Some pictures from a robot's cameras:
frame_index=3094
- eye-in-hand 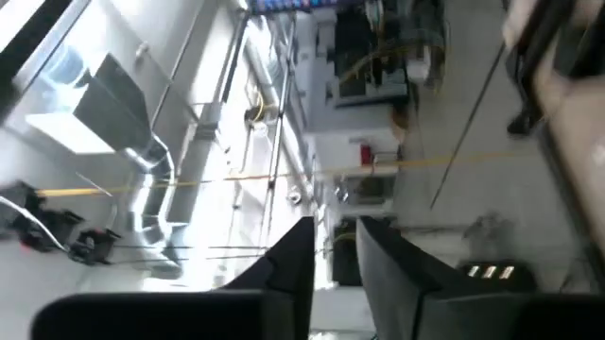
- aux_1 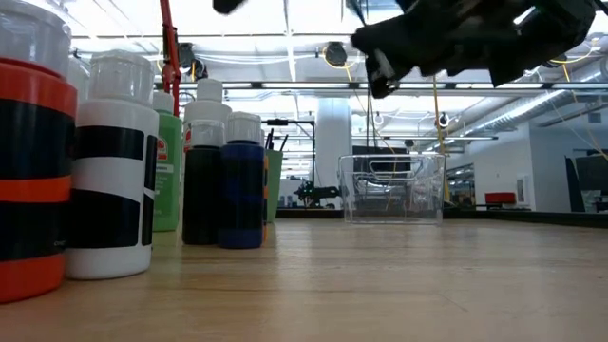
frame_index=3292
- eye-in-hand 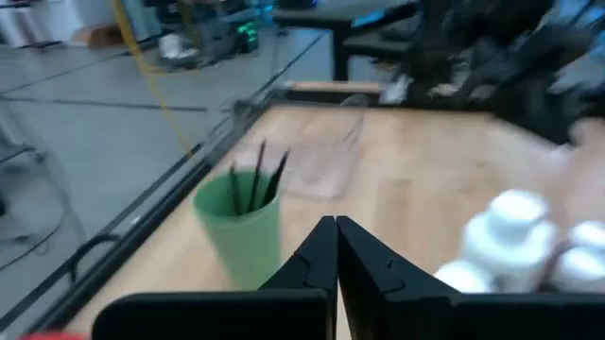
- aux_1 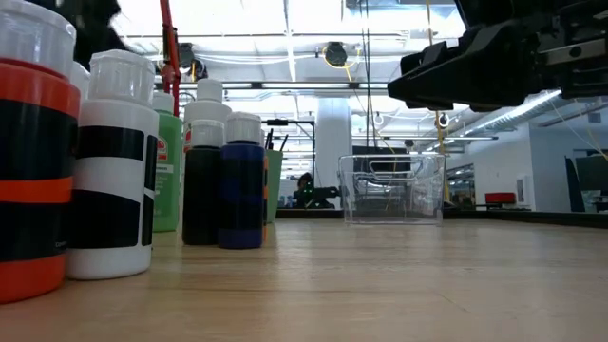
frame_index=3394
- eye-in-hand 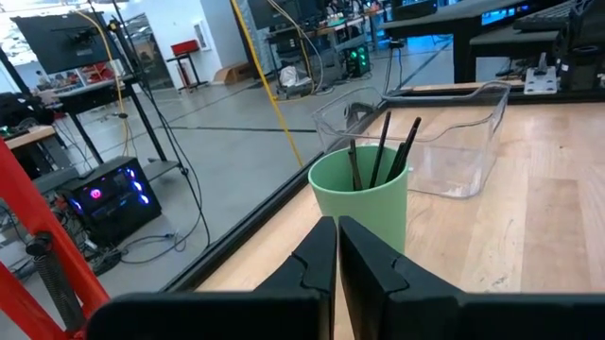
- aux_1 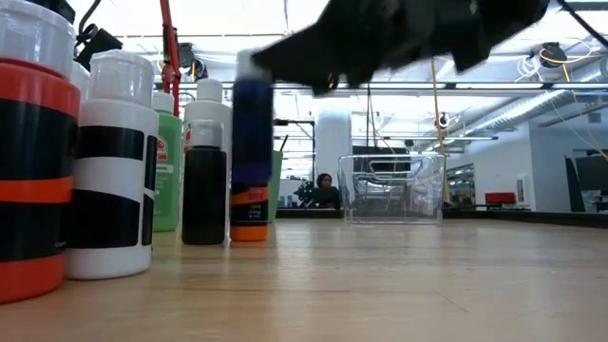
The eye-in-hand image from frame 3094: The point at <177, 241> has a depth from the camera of 2.50 m.
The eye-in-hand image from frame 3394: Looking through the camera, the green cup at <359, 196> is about 0.23 m away.
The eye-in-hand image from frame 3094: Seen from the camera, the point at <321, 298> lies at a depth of 2.96 m.
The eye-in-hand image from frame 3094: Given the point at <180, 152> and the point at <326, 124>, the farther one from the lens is the point at <326, 124>.
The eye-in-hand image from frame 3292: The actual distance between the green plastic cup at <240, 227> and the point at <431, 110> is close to 0.58 m.
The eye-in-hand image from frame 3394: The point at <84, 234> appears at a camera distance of 2.11 m.
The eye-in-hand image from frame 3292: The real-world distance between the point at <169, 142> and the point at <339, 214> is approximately 2.34 m.
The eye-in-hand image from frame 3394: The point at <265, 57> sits 5.03 m from the camera.
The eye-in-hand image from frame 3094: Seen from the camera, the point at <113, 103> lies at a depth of 2.10 m.
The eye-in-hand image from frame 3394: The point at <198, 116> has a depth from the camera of 4.76 m.
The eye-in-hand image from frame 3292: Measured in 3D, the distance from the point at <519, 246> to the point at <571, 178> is 0.38 m.
